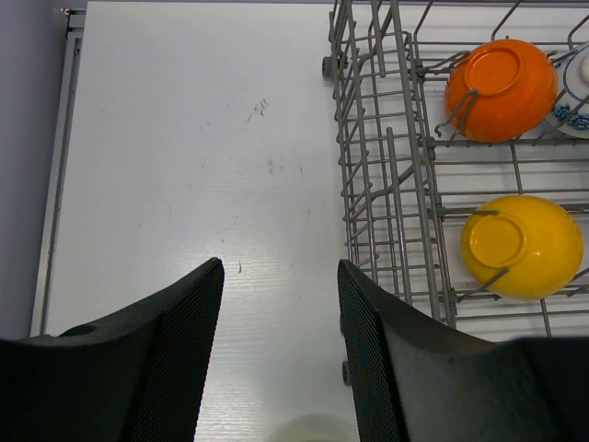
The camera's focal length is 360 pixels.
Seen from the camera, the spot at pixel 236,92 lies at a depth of 48.7 centimetres.
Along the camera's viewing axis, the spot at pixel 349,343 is 12.2 centimetres out.
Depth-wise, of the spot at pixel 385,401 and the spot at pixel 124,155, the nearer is the spot at pixel 385,401.
